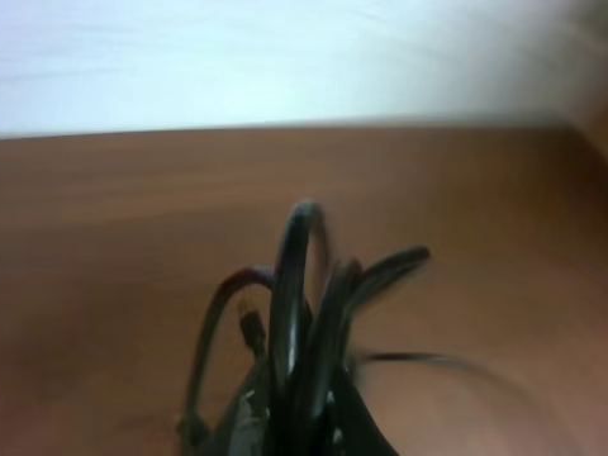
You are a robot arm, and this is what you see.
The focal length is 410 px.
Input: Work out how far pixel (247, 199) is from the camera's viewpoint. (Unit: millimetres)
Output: 551 millimetres
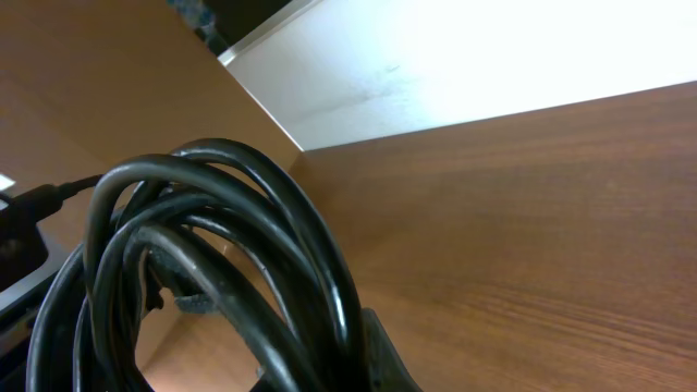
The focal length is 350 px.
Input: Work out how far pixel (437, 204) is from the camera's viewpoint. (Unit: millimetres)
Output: 658 millimetres
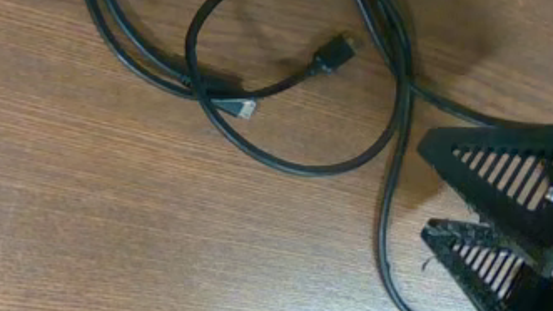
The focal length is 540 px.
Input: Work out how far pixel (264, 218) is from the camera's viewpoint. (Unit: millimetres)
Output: 335 millimetres
